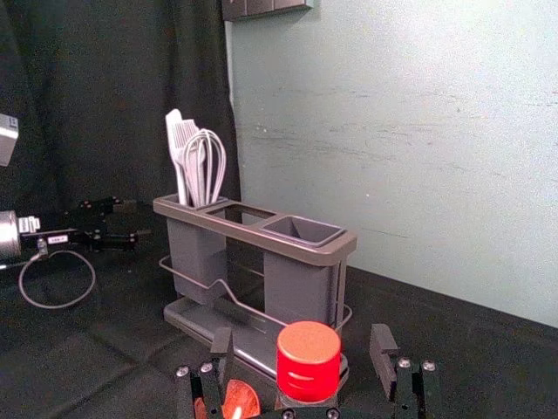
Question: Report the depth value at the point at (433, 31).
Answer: 66.8 cm

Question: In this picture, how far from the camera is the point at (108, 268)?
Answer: 57.0 cm

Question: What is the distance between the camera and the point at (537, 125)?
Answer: 61.4 cm

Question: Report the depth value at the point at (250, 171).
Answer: 105.0 cm

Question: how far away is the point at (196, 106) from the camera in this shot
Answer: 96.5 cm

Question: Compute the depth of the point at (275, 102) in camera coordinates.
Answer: 93.0 cm

